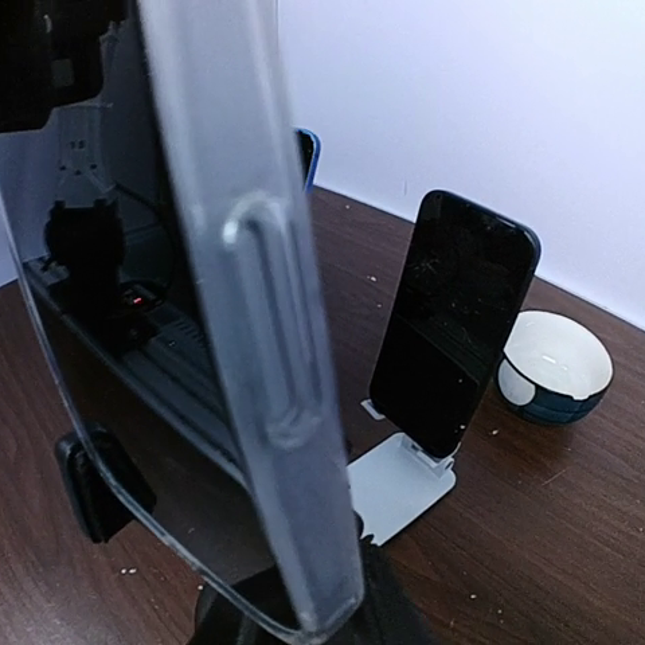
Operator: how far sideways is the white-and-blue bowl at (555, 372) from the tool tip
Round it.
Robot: Right: 24 cm.
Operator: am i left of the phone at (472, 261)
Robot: Yes.
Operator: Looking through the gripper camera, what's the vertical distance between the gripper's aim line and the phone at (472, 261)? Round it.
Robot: Up: 3 cm.
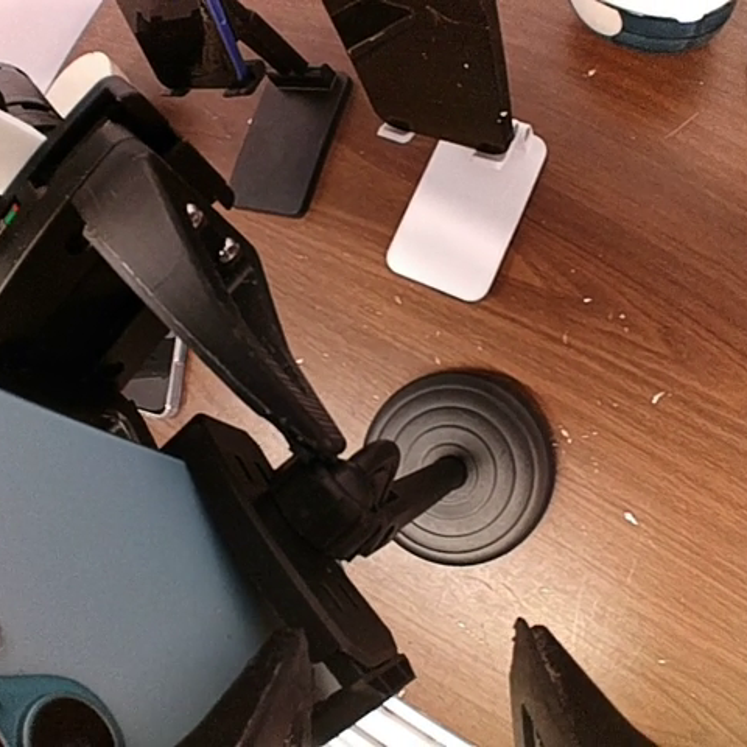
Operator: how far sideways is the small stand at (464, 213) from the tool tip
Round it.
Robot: Right: 3 cm.
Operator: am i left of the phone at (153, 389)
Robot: No.
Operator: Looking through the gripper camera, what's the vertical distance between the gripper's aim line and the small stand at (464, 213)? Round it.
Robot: Up: 5 cm.
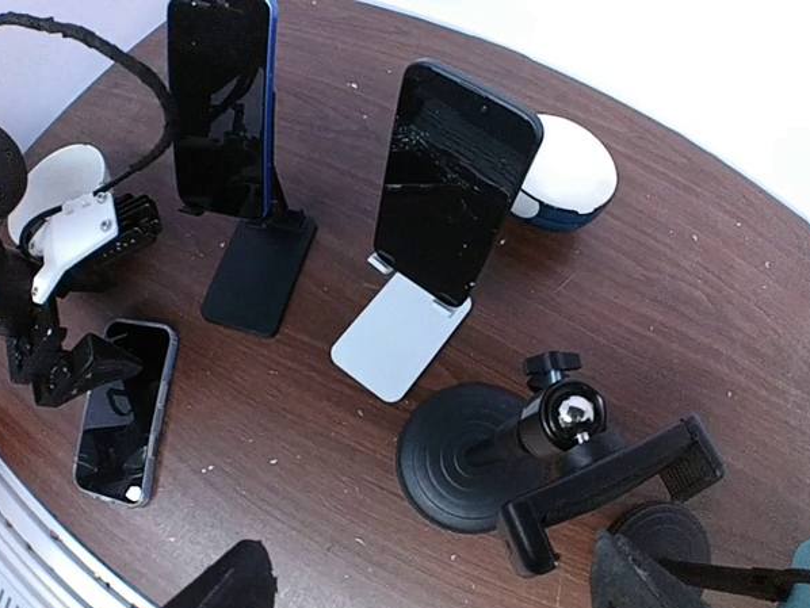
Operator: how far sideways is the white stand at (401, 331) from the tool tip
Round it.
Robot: Left: 2 cm.
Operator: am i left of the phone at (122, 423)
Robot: No.
